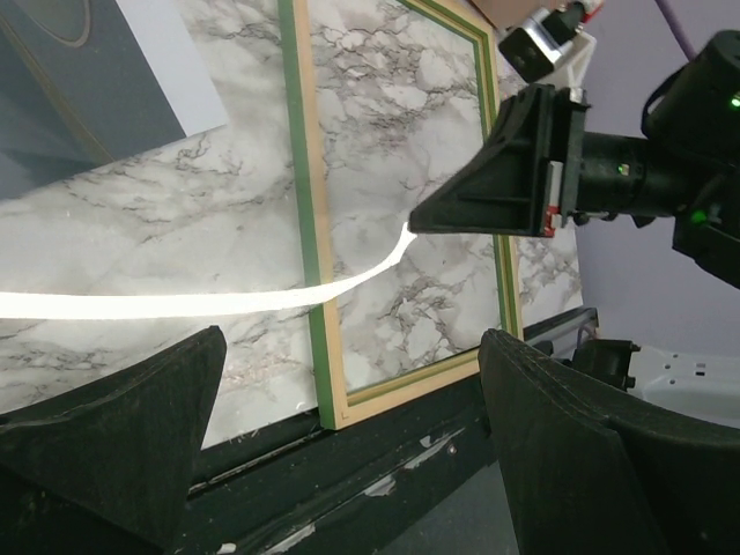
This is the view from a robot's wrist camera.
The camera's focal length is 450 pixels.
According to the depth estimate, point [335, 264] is 0.40 m from the camera.
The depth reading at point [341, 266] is 0.41 m.
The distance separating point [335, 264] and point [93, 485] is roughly 0.33 m.
